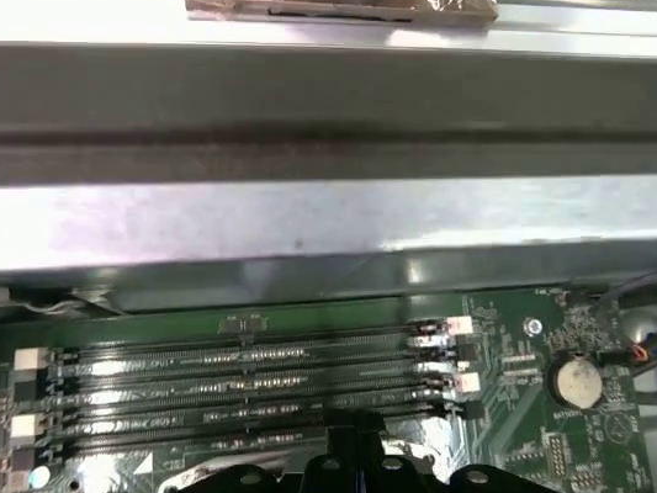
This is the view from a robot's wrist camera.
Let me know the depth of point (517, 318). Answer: 20.7 cm
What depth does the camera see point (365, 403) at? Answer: 18.5 cm
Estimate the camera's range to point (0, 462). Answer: 16.2 cm
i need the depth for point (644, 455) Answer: 20.5 cm
